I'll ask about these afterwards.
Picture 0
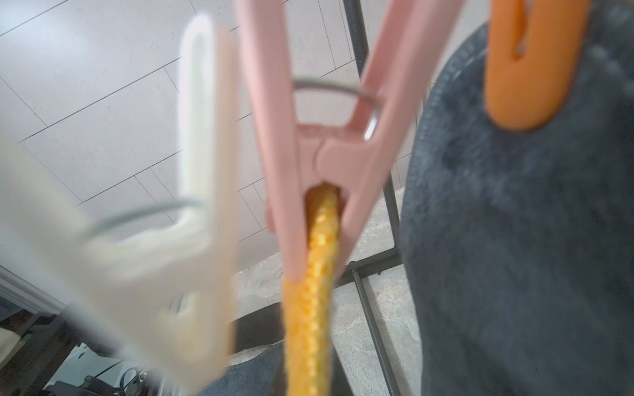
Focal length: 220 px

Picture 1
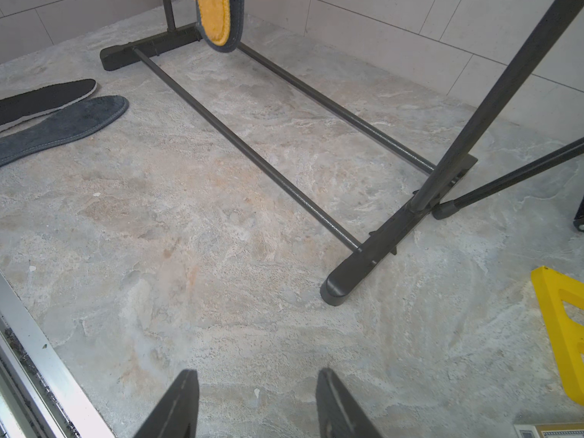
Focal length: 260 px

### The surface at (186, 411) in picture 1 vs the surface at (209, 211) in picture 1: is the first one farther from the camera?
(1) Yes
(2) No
(2) No

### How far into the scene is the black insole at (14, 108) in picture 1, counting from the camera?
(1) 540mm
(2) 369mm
(2) 369mm

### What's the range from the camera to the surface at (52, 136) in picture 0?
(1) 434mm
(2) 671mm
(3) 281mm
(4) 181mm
(1) 434mm

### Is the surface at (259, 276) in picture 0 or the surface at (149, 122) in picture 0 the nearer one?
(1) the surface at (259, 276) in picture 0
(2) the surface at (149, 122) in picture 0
(2) the surface at (149, 122) in picture 0

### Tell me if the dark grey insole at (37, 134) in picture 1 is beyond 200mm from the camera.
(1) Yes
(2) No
(1) Yes

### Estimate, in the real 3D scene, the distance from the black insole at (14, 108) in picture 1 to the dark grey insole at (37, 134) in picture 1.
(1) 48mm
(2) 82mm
(2) 82mm

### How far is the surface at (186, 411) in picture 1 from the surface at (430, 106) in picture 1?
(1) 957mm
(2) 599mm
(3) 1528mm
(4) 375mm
(2) 599mm

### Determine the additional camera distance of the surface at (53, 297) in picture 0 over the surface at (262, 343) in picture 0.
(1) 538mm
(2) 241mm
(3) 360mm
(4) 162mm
(4) 162mm

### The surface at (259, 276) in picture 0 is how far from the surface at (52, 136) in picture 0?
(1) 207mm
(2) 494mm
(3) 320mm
(2) 494mm

